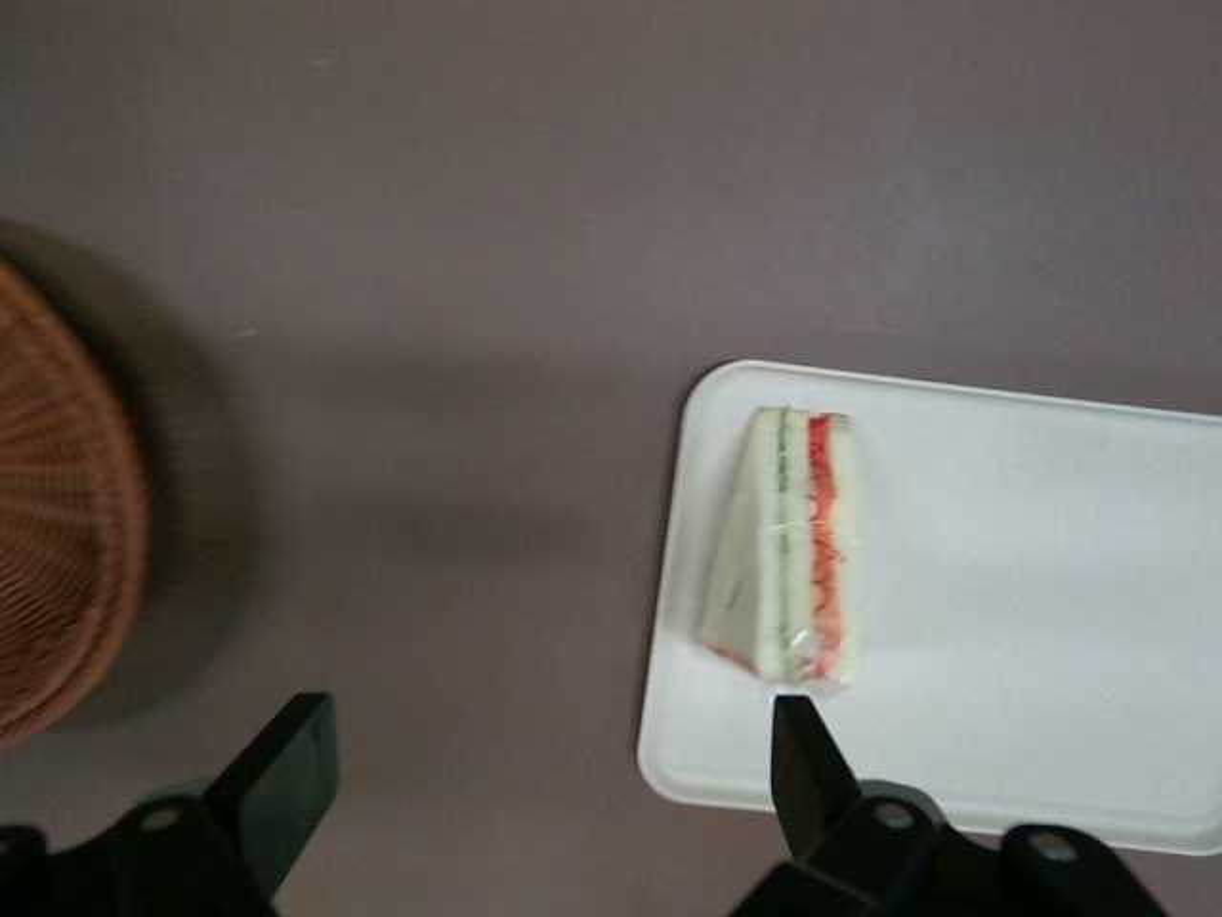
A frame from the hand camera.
Distance of the sandwich located at [795, 547] relative to the cream tray located at [1032, 631] in meters? Just the number.
Answer: 0.178
Order the cream tray and the sandwich by distance to the camera: which is closest?
Answer: sandwich
Give me a length estimate for the sandwich. (in meters) Just the number.
Answer: 0.142
How far is the reddish-brown basket from where the picture was taken in meters? Just the number.
Answer: 0.406
